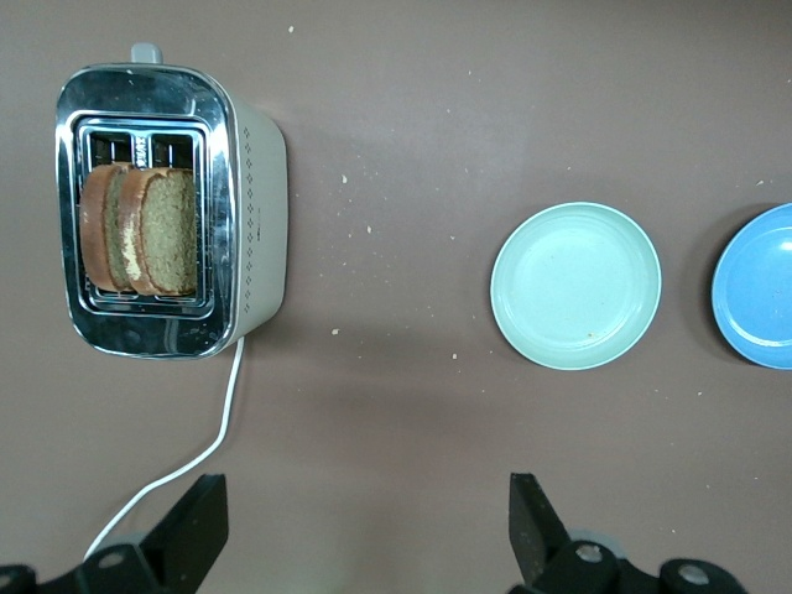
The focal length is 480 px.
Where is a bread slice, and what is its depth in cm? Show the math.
Location: (157, 197)
Opposite edges: (157, 168), (157, 295)
Span in pixels = 295 - 168 = 127 px
Physical span ≈ 10.1 cm
Distance = focal length * physical span / span in pixels = 480 * 10.1 / 127 = 38.2 cm
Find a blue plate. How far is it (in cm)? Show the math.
Location: (751, 284)
Opposite edges: (751, 220), (751, 360)
Span in pixels = 360 - 220 = 140 px
Physical span ≈ 16.5 cm
Distance = focal length * physical span / span in pixels = 480 * 16.5 / 140 = 56.6 cm
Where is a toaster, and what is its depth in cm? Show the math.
Location: (144, 111)
Opposite edges: (171, 66), (171, 358)
Span in pixels = 358 - 66 = 292 px
Physical span ≈ 24.4 cm
Distance = focal length * physical span / span in pixels = 480 * 24.4 / 292 = 40.1 cm
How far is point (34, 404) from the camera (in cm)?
62.6
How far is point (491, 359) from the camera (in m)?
0.595
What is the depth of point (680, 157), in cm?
54.9
